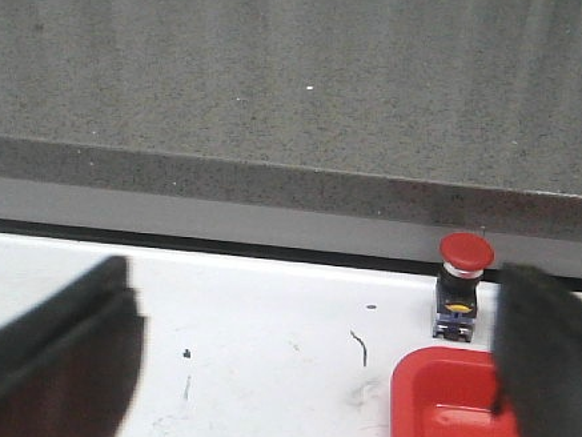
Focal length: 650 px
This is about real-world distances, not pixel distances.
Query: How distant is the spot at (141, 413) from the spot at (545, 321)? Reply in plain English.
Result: Between the spot at (545, 321) and the spot at (141, 413), the distance is 38.7 centimetres.
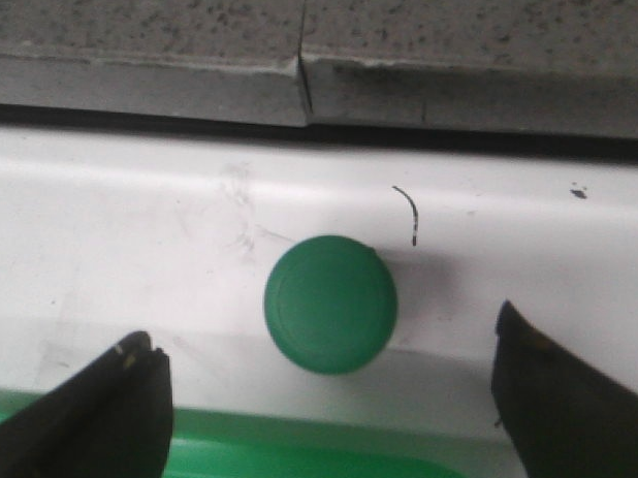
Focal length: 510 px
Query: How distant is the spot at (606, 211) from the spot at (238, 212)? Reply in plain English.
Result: Between the spot at (238, 212) and the spot at (606, 211), the distance is 15.8 centimetres.
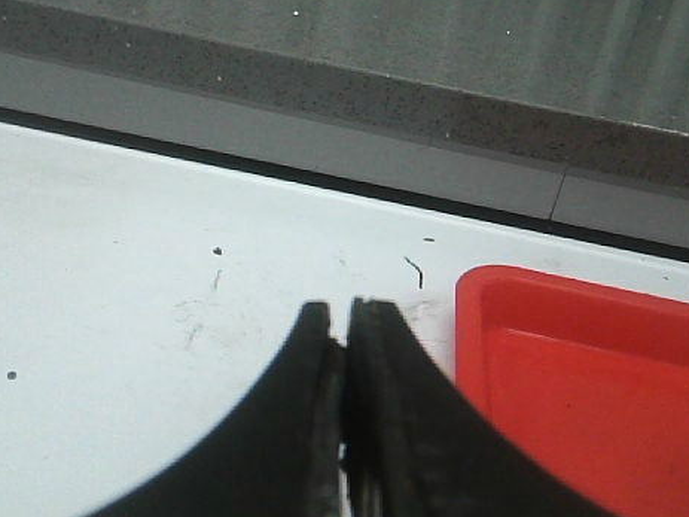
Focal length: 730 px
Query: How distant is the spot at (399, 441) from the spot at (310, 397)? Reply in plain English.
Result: Between the spot at (310, 397) and the spot at (399, 441), the distance is 1.4 centimetres.
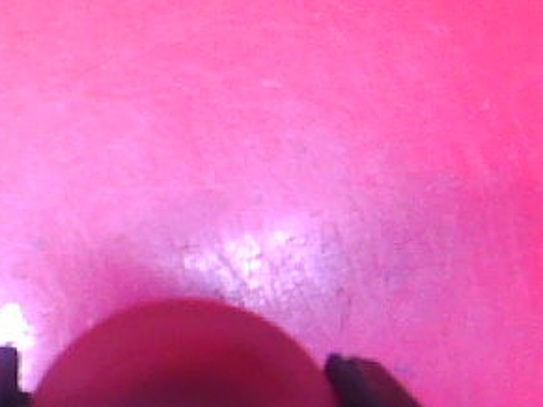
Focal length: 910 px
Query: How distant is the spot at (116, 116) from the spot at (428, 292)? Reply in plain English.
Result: Between the spot at (428, 292) and the spot at (116, 116), the distance is 7.0 centimetres.
